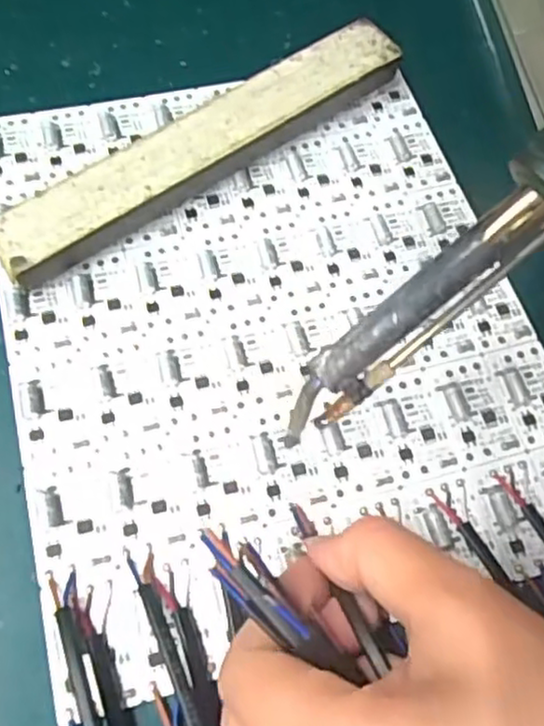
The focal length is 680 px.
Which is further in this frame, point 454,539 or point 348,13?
point 348,13

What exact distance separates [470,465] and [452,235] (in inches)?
3.93

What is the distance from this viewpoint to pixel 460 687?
16.7 centimetres

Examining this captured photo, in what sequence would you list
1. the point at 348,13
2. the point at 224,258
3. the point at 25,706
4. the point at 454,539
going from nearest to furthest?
the point at 25,706 < the point at 454,539 < the point at 224,258 < the point at 348,13

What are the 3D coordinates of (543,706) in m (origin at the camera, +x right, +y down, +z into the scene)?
(0.059, 0.074, 0.159)

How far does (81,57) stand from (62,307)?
136 millimetres

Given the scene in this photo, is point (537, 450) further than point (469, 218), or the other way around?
point (469, 218)

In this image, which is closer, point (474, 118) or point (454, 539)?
point (454, 539)

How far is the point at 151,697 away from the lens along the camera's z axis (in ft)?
0.721

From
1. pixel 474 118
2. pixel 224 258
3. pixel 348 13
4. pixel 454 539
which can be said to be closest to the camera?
pixel 454 539

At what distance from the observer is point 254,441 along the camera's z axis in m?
0.254

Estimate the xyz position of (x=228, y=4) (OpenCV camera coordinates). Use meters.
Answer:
(-0.022, -0.186, 0.335)

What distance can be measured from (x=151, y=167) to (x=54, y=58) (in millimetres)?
99

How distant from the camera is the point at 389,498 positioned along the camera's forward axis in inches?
9.97

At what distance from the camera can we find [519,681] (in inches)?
6.48

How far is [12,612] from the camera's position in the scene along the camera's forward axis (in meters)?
0.225

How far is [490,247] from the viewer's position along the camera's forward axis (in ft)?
0.654

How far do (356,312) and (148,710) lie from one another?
15.7cm

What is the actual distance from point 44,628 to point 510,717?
140 mm

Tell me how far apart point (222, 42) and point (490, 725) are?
299mm

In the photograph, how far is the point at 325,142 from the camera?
1.019 ft

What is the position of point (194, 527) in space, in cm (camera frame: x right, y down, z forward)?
(-2.7, 5.6, 24.0)

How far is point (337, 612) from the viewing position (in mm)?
218
